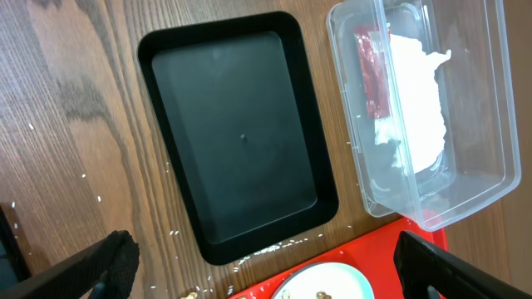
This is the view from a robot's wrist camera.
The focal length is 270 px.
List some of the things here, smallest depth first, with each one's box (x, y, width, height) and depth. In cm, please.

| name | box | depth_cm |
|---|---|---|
| black rectangular tray | [138, 12, 200, 253] | 34.8 |
| red plastic packet | [355, 25, 35, 95] | 38.6 |
| clear plastic container | [327, 0, 194, 231] | 41.2 |
| white tissue | [375, 35, 76, 138] | 41.9 |
| red tray | [230, 218, 217, 81] | 43.2 |

